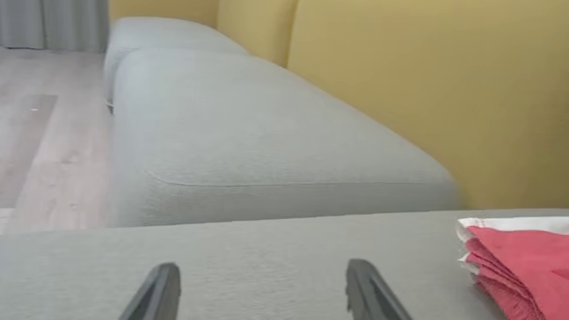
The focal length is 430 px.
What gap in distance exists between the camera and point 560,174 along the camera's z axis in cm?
70.7

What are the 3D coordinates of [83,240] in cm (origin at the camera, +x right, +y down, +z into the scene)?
(-17.1, 6.7, 35.1)

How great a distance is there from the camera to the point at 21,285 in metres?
0.275

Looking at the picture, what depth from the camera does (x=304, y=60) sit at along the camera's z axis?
5.042ft

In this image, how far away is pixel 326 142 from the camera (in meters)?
0.734

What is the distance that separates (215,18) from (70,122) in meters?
1.287

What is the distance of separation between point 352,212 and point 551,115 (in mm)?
336

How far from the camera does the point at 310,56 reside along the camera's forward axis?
4.908 feet

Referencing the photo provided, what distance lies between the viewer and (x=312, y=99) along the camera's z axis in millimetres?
1016

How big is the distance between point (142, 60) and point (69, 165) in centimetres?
42.9

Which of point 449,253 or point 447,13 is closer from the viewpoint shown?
point 449,253

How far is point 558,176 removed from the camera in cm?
70.8

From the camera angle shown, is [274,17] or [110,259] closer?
[110,259]

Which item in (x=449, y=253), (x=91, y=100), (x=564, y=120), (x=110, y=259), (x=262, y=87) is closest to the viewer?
(x=110, y=259)

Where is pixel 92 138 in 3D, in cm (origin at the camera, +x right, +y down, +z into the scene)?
(-73.7, -8.4, 164.9)

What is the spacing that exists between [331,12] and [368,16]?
22.1 centimetres

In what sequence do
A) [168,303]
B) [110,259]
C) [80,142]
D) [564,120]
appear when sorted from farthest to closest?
1. [80,142]
2. [564,120]
3. [110,259]
4. [168,303]

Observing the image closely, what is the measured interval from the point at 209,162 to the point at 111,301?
36.6 centimetres

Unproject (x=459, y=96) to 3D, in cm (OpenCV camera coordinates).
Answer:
(32.1, -11.4, 84.1)

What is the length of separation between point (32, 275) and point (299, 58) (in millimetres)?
1382

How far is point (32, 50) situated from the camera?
10.434 ft

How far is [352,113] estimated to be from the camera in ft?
3.177

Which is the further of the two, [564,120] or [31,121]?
[31,121]
